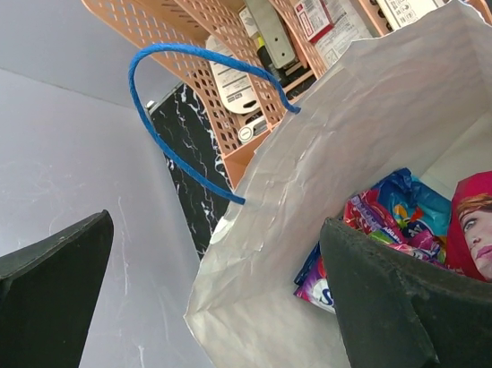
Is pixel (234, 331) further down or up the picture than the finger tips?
down
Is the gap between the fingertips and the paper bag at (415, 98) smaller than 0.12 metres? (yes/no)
no
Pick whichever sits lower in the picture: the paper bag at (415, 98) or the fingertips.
the fingertips
